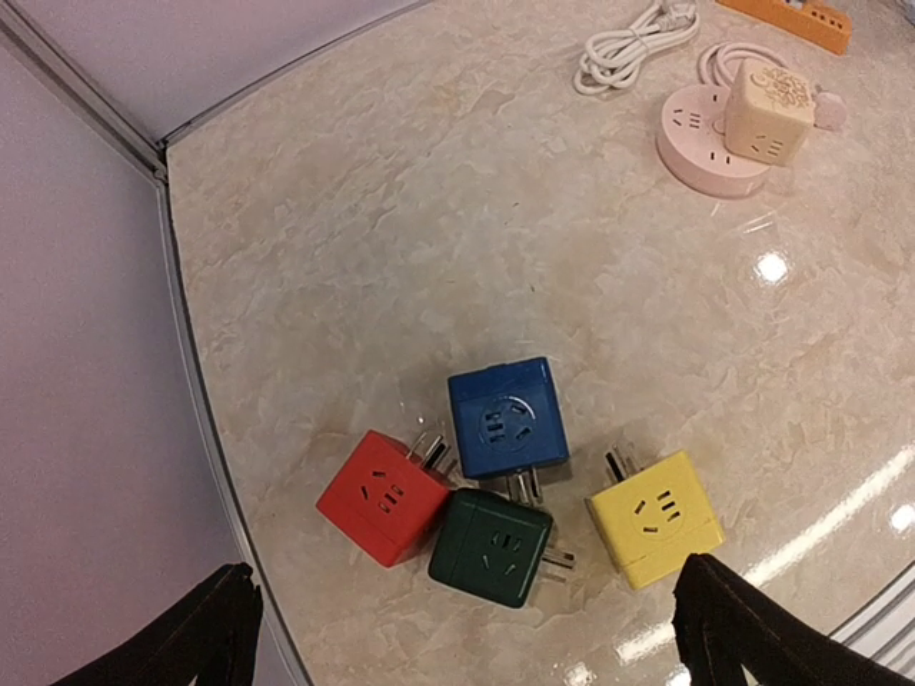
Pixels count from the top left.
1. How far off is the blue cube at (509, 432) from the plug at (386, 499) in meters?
Straight-line distance, the plug at (386, 499) to the blue cube at (509, 432): 0.079 metres.
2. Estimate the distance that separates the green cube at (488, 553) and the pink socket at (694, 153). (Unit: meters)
A straight line from the green cube at (488, 553) to the pink socket at (694, 153) would be 0.314 metres long.
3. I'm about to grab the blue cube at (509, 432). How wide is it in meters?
The width of the blue cube at (509, 432) is 0.059 metres.
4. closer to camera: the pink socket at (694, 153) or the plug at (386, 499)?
The nearer to the camera, of the pink socket at (694, 153) and the plug at (386, 499), is the plug.
